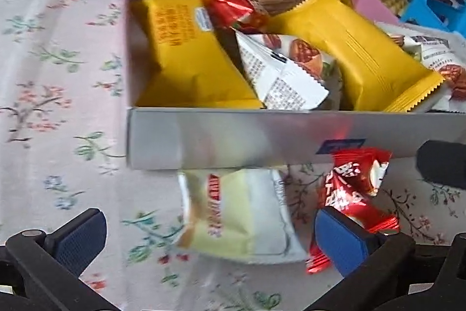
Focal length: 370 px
To switch this shot from landscape to portrait, suppose you rotate it a quarter turn to the right, clockwise. Would the red packet at (x=358, y=171) then sit below or above the white-yellow packet at (x=235, y=211)?
below
Suppose this photo were printed on window glass so it reads correctly from indoors. Seen from outdoors, is the white-yellow packet at (x=235, y=211) to the left or right of the red packet at (x=358, y=171)?
right
